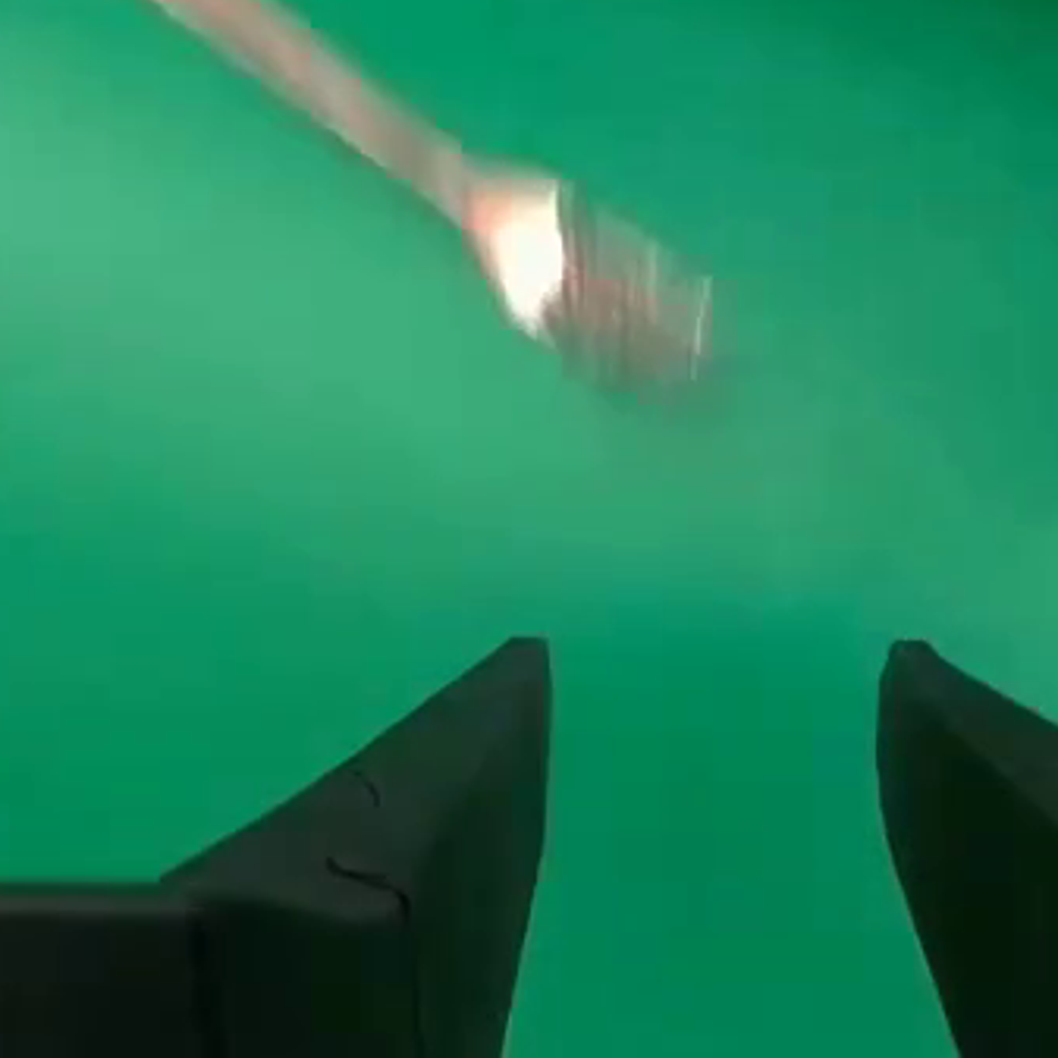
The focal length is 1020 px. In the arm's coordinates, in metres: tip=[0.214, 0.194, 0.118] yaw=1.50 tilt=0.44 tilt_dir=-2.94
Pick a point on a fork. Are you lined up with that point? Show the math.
Fork: pixel (406, 145)
Spot straight below the gripper: (729, 610)
Error right in the image ≈ -0.080 m
Error up in the image ≈ 0.116 m
Image right, in the arm's axes = (cos(yaw), sin(yaw)) = (cos(1.50), sin(1.50)) = (0.071, 0.997)
Image up, in the arm's axes = (-sin(yaw), cos(yaw)) = (-0.997, 0.071)
Move = error right × image right + error up × image up = -0.080 × (0.071, 0.997) + 0.116 × (-0.997, 0.071) = (-0.121, -0.072) m
New position = tip + move = (0.214, 0.194) + (-0.121, -0.072) = (0.093, 0.122) m
Length of the move = √((-0.121)² + (-0.072)²) = 0.141 m
Lined up (within 0.02 m)? 0.141 ≥ 0.02, so no
